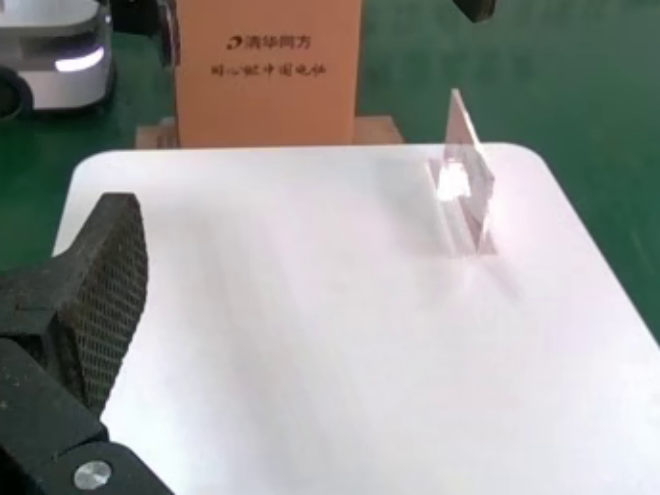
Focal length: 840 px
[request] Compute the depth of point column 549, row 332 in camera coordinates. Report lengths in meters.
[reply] 0.737 meters, roughly.
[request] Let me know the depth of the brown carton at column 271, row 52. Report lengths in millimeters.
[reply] The camera is 1531 millimeters from the brown carton at column 271, row 52.
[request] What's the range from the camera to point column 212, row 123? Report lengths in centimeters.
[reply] About 160.8 centimeters.
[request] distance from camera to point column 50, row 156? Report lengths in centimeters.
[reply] The depth is 236.9 centimeters.
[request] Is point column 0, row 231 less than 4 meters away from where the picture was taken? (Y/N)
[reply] Y.
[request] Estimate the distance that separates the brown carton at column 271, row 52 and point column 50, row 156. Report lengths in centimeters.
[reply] My estimate is 108.1 centimeters.
